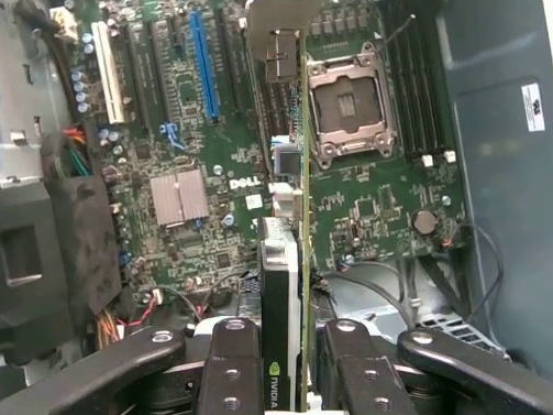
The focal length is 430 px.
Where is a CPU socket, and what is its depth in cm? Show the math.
Location: (354, 121)
Edge pixels: (340, 58), (356, 152)
Size in the image = sqrt((356 - 340)**2 + (152 - 58)**2) = 95 px
Actual size ~ 8.3 cm
Distance from the camera = focal length * actual size / size in the image = 430 * 8.3 / 95 = 37.6 cm
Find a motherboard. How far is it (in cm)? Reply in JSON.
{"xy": [188, 110], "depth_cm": 37.5}
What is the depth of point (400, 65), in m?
0.379
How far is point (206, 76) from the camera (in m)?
0.370
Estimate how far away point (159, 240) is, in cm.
37.9
